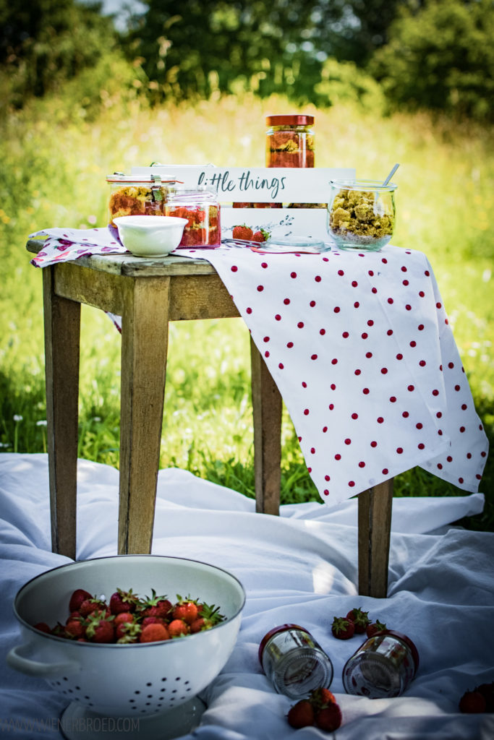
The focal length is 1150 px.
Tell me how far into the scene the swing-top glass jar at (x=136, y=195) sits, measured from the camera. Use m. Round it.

1.81m.

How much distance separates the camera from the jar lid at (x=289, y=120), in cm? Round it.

193cm.

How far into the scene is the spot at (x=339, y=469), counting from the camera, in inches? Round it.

70in.

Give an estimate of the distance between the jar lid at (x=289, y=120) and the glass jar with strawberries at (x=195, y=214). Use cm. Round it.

27cm.

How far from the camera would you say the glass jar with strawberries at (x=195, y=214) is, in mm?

1789mm.

